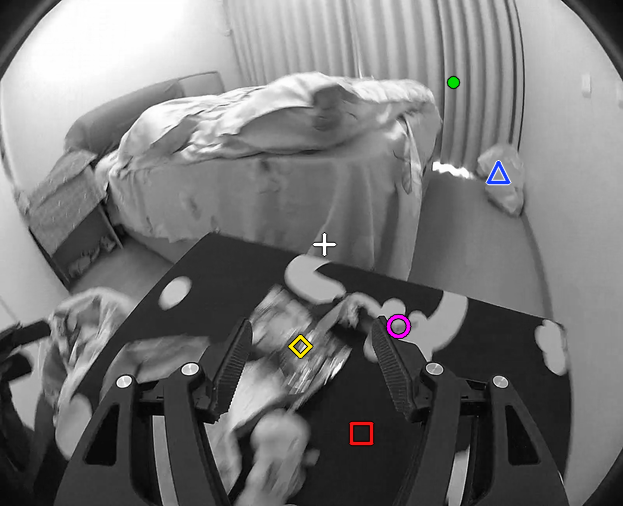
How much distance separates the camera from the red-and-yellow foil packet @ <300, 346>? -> It's about 17cm away.
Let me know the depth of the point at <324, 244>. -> Roughly 38cm.
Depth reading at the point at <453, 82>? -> The depth is 120cm.
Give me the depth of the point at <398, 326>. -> 21cm, roughly.
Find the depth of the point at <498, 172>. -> It's roughly 108cm from the lens.
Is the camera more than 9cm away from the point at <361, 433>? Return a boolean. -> True
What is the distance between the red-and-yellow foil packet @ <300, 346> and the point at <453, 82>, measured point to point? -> Roughly 206cm.
